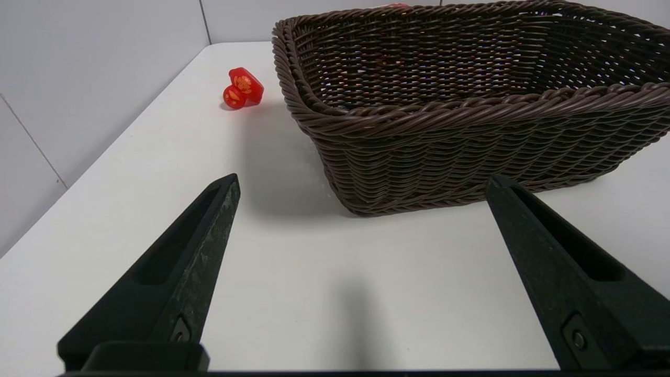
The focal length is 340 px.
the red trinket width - 5 centimetres
